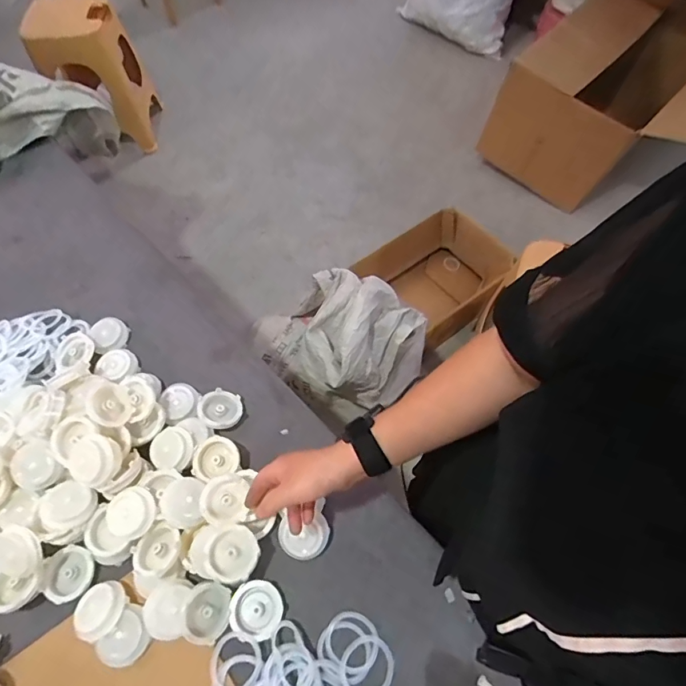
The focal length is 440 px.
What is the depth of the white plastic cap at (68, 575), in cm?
52.1
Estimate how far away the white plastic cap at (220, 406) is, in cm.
60.7
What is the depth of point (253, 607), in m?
0.496
